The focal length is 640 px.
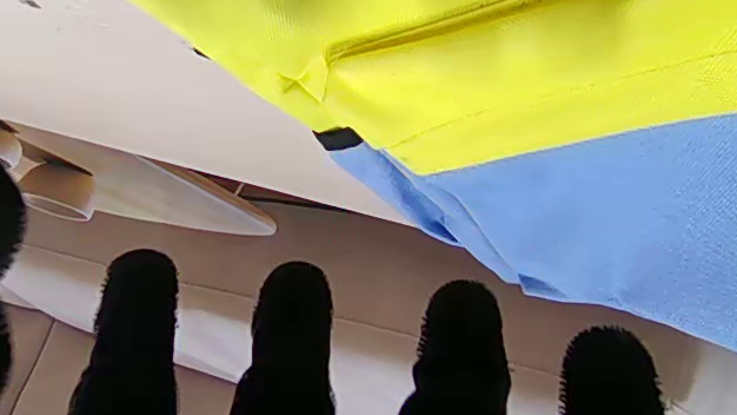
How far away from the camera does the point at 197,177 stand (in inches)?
27.23

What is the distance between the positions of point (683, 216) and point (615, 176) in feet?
0.08

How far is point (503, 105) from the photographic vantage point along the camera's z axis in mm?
216

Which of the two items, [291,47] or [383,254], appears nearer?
[291,47]

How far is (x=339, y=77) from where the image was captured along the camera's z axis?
0.22 meters

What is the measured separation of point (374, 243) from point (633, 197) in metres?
0.40

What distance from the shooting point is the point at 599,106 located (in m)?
0.20

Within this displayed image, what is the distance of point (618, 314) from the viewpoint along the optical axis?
0.54 metres

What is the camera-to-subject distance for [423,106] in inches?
8.92

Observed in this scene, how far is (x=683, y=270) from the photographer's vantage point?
0.800ft

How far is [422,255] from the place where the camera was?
59.9 centimetres

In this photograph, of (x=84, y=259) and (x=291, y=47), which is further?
(x=84, y=259)

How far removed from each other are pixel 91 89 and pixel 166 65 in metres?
0.14

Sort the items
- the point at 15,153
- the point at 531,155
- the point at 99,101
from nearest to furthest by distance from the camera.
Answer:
the point at 531,155
the point at 99,101
the point at 15,153

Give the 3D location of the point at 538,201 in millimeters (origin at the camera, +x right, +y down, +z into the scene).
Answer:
(65, -3, 260)

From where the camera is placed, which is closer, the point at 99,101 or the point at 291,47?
the point at 291,47

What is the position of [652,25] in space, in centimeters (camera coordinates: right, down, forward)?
(7.2, -4.7, 17.1)

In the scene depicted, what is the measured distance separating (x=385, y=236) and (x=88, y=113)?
1.020 feet

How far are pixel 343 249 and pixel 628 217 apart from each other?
1.325 feet

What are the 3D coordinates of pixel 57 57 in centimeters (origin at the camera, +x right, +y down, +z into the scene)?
(-25.4, -12.2, 49.0)

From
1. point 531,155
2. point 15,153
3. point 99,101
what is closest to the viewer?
point 531,155

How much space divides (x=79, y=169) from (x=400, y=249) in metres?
0.46

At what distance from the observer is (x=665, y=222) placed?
23.3 centimetres
